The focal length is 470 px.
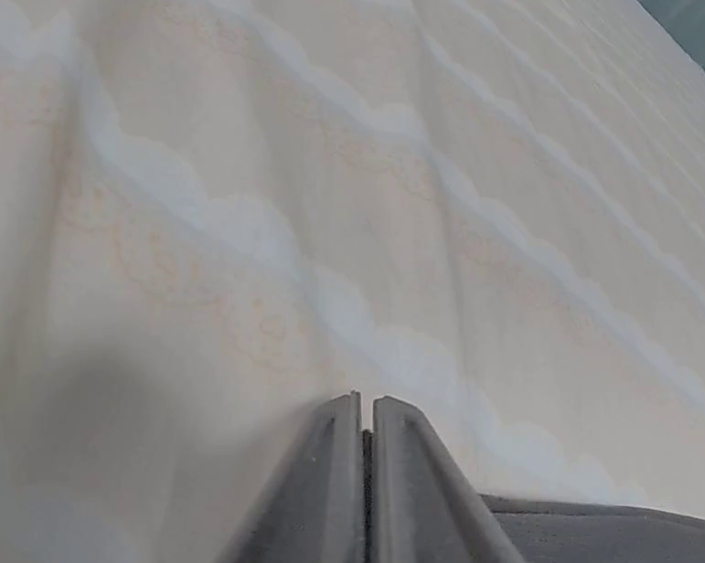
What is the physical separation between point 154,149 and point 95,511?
0.276ft

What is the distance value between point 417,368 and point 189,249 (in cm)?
6.7

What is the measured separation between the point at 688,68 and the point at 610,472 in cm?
90.5

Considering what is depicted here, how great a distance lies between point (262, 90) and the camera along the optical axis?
0.140 m

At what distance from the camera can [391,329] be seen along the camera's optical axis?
0.131m

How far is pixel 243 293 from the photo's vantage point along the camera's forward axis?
113mm

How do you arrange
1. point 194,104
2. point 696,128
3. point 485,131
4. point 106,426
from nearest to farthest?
point 106,426 → point 194,104 → point 485,131 → point 696,128

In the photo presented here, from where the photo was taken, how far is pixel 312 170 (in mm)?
138

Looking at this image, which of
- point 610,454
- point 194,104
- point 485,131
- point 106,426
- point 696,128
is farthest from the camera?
point 696,128

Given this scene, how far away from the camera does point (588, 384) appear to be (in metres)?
0.169

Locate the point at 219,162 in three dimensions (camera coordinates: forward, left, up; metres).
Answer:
(0.123, 0.036, 0.031)

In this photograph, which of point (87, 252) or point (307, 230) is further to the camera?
point (307, 230)

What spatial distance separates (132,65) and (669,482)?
9.89 inches

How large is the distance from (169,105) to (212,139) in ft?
0.052

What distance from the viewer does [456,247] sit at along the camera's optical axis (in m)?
0.158

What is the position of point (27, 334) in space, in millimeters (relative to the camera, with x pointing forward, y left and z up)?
(84, 63, -13)

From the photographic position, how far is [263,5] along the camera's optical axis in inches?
6.23

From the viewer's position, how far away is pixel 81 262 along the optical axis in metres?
0.096

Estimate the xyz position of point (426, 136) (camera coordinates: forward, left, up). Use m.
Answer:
(0.172, -0.028, 0.054)

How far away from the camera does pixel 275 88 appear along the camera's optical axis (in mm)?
144

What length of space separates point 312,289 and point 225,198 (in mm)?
32

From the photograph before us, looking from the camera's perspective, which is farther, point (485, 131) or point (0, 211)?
point (485, 131)

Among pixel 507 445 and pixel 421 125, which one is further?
pixel 421 125
